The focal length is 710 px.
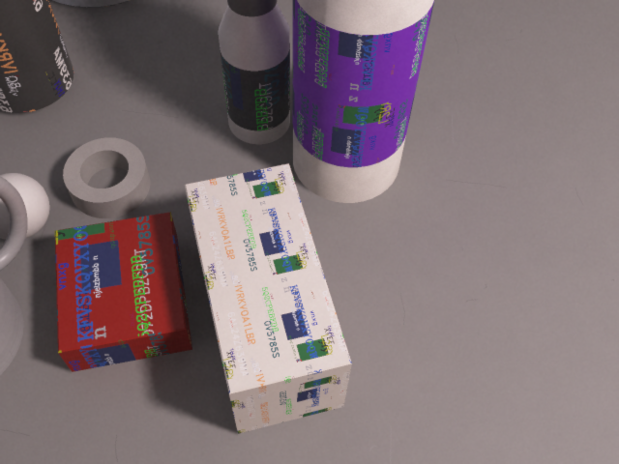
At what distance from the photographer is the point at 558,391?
41.7 centimetres

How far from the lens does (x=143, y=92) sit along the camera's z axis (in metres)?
0.534

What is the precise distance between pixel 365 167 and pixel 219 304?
0.468 ft

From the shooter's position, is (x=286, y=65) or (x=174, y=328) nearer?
(x=174, y=328)

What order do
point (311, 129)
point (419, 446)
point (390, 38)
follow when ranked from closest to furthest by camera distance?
point (390, 38) → point (419, 446) → point (311, 129)

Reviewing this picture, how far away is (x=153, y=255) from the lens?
424 millimetres

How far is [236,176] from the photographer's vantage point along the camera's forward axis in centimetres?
41.0

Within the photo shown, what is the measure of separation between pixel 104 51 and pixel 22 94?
0.083 metres

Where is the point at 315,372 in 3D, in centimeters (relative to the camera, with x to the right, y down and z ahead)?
(0.3, 6.9, 34.9)

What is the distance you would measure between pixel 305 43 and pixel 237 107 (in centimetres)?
11.1

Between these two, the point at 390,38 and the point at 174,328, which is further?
the point at 174,328

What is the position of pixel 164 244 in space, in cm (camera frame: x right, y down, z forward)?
(-8.7, 0.7, 42.9)

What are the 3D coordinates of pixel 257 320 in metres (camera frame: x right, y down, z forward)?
(-0.026, 0.045, 0.363)

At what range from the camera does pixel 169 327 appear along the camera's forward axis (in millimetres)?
400

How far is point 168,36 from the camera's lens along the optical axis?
22.30 inches

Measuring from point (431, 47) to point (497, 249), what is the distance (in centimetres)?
18.8

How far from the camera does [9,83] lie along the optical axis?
48.8cm

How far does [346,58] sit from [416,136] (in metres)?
0.157

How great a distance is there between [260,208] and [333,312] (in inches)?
2.97

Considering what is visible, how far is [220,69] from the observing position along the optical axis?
0.549 meters

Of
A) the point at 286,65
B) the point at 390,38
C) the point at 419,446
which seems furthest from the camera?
the point at 286,65

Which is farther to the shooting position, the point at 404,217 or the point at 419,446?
the point at 404,217

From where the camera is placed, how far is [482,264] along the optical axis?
46.1 cm
